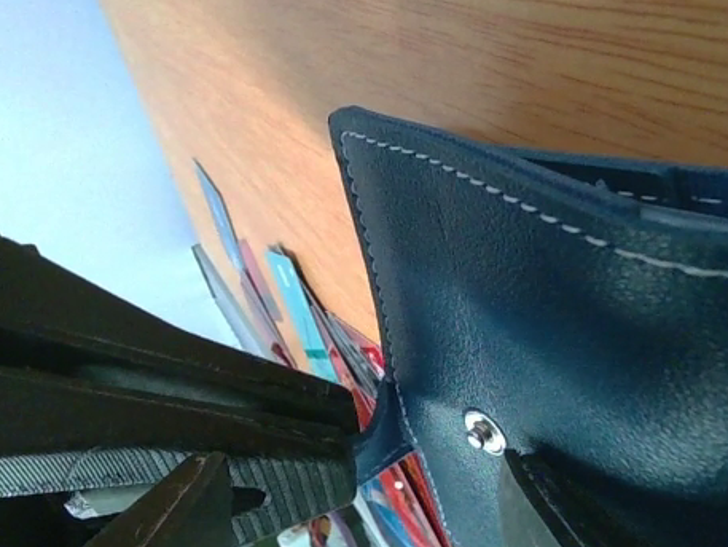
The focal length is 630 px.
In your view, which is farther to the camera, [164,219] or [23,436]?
[164,219]

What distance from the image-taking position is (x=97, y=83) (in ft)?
1.971

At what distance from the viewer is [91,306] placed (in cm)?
11.1

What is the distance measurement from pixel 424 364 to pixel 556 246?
0.151ft

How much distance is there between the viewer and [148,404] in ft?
0.319

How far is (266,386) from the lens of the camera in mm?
110

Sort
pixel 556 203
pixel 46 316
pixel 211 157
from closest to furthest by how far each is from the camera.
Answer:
pixel 556 203
pixel 46 316
pixel 211 157

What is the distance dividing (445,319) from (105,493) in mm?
59

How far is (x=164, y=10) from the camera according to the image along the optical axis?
0.891 ft

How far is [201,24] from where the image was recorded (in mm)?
223

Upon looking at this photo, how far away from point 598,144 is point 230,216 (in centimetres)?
31.7

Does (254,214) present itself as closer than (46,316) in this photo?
No

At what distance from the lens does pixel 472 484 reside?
0.371 feet

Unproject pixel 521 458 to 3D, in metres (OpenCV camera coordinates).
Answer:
(0.022, 0.026, 0.088)

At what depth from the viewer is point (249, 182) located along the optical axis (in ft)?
0.899

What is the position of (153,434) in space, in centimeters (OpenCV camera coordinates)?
(-3.2, 2.4, 9.4)

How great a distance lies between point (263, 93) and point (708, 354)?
0.161m

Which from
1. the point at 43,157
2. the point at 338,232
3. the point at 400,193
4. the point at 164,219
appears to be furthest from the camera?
the point at 164,219

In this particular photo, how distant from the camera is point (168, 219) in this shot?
2.318 feet

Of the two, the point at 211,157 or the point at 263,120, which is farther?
the point at 211,157

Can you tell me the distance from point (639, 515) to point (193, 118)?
1.008 ft

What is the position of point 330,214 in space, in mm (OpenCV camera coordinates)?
(-10, -17, 184)

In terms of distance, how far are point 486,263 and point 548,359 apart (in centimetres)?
1.4
